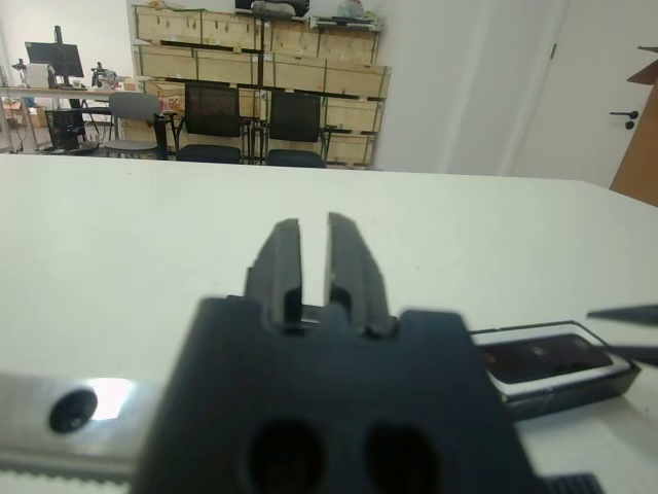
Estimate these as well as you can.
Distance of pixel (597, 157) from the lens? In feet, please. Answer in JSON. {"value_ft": 6.7}
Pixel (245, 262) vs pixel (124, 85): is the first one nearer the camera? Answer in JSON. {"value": true}
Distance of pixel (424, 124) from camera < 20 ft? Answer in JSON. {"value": true}
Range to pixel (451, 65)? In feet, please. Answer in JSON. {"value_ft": 8.0}
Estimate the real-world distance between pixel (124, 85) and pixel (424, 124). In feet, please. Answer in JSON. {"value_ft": 8.6}
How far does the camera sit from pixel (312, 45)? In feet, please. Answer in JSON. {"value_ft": 7.6}
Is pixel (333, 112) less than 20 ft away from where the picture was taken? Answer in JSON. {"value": true}
